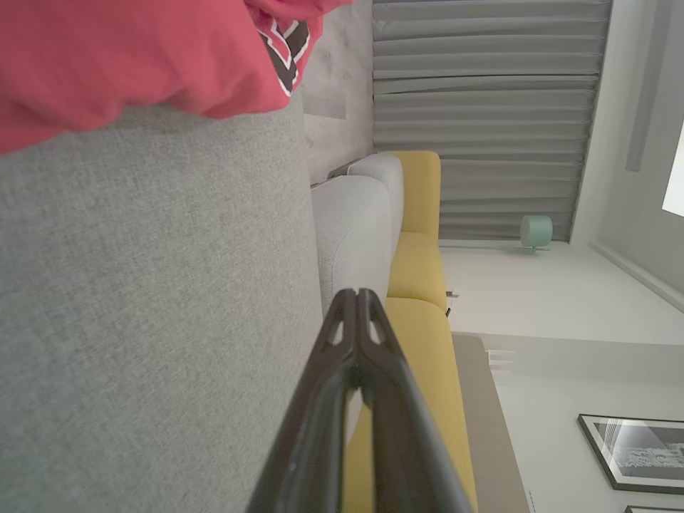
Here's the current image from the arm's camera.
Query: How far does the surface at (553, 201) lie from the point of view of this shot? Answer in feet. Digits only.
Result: 11.4
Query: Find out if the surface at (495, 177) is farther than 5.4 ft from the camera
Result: yes
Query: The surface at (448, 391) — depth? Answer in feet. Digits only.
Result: 3.8
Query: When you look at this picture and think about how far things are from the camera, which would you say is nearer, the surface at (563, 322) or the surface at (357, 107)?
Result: surface at (563, 322)
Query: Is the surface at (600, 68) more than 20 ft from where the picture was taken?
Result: no
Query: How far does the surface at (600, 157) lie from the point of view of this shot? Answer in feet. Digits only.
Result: 10.5
